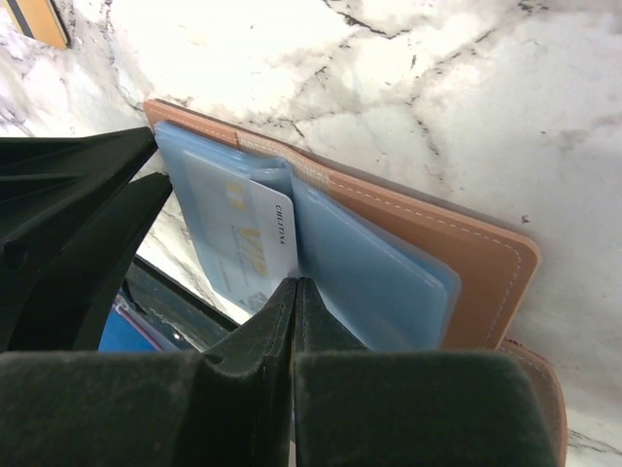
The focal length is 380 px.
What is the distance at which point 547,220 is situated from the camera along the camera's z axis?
8.5 cm

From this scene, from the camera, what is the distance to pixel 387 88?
0.301ft

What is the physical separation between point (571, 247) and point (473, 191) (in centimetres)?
2.5

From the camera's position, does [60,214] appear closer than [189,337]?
Yes

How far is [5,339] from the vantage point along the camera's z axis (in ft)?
0.368

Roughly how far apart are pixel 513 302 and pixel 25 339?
16.6 centimetres

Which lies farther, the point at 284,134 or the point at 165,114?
the point at 165,114

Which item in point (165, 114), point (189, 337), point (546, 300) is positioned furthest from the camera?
point (189, 337)

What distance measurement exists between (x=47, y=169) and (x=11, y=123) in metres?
0.273

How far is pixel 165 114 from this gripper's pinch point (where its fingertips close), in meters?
0.089

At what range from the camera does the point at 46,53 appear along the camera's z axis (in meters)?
0.208

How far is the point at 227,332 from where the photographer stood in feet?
0.977

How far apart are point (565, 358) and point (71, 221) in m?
0.165

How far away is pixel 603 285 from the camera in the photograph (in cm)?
8.6

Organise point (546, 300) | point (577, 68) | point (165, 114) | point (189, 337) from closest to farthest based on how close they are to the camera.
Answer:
point (577, 68), point (546, 300), point (165, 114), point (189, 337)

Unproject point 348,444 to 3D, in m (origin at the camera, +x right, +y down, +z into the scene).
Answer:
(0.003, 0.016, 0.029)

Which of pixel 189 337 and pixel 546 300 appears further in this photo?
pixel 189 337

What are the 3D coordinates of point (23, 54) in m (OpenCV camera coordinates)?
(-0.178, -0.111, 0.232)

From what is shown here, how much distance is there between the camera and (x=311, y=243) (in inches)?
5.25

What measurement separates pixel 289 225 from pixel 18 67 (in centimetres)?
24.7

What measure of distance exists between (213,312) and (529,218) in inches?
10.52

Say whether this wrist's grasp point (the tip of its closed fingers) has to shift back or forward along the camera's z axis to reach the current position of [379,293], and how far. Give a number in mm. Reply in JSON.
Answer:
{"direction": "back", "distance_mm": 30}

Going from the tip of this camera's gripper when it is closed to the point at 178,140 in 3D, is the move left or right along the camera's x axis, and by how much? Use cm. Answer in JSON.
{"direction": "left", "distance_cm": 4.6}

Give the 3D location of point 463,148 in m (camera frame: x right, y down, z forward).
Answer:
(0.035, -0.020, 0.088)

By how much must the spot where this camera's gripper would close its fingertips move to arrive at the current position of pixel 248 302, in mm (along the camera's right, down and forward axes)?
(-27, 14, 42)

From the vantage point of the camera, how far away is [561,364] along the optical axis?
0.106m

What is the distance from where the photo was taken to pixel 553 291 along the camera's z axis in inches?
3.72
